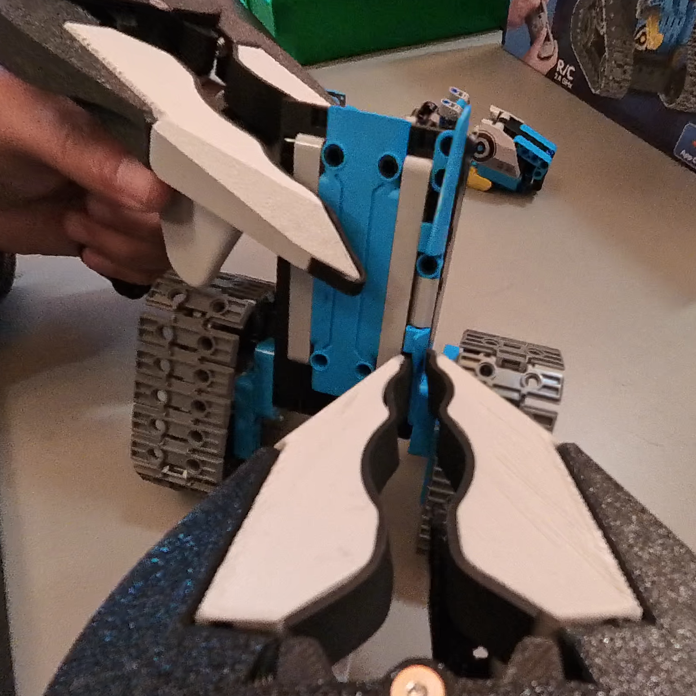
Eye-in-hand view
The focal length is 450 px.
Prompt: Is the spot at pixel x=139, y=83 located more distant from the camera compared to the spot at pixel x=579, y=149? Write 1 for yes and 0 for no.
Response: 0

Prompt: Is the spot at pixel x=74, y=625 located more distant from the camera compared to the spot at pixel x=531, y=452? Write 1 for yes and 0 for no.
Response: 1

Prompt: Calculate the distance from the spot at pixel x=312, y=573 to the spot at pixel x=575, y=487. Use cm. Round it.
Response: They're about 5 cm apart.

Prompt: From the camera, how far is the spot at pixel x=380, y=624 in cm? Round it.
Response: About 7 cm from the camera.

